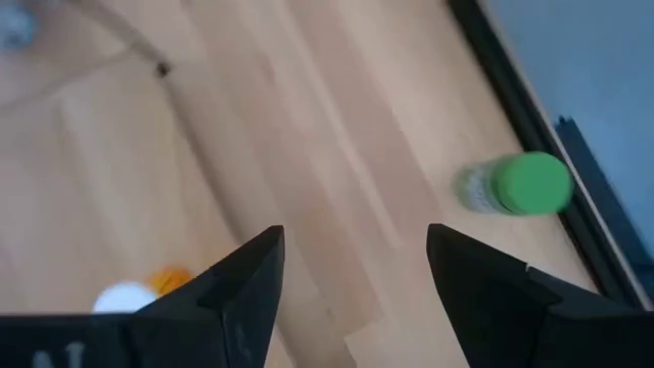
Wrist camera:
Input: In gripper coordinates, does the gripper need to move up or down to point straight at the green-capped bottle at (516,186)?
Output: down
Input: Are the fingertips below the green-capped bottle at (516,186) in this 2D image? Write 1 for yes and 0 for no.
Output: 1
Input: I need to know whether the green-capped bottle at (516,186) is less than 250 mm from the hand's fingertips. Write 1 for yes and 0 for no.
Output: 1
